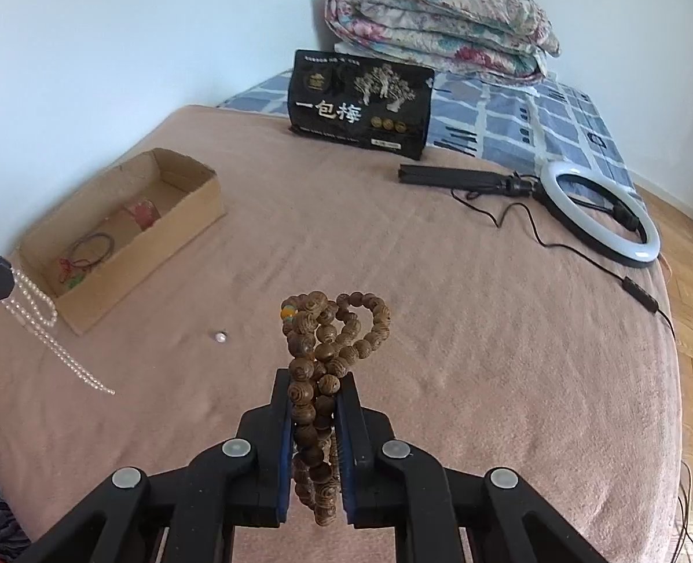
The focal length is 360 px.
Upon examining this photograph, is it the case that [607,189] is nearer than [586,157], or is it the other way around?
[607,189]

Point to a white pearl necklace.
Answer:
(43, 326)

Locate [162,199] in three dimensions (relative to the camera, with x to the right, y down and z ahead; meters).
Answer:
(-0.264, -0.121, 0.458)

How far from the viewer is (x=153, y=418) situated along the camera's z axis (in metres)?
0.264

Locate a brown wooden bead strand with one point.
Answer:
(326, 342)

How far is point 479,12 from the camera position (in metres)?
0.756

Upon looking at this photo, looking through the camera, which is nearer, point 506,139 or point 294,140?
point 294,140

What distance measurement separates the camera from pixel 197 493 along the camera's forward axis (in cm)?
5.9

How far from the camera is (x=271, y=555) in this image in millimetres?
200

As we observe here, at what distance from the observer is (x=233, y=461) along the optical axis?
0.231ft

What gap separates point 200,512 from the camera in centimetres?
5.4

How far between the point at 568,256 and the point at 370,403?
13.31 inches

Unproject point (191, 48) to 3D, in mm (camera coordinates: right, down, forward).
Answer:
(-328, -524, 614)

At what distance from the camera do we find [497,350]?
32.1 cm

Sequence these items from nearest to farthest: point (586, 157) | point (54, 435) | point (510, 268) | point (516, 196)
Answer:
point (54, 435) < point (510, 268) < point (516, 196) < point (586, 157)

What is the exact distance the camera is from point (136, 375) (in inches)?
11.42

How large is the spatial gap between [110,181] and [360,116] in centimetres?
39.9

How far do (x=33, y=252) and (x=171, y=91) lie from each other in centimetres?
46.9

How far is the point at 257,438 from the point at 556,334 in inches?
13.95
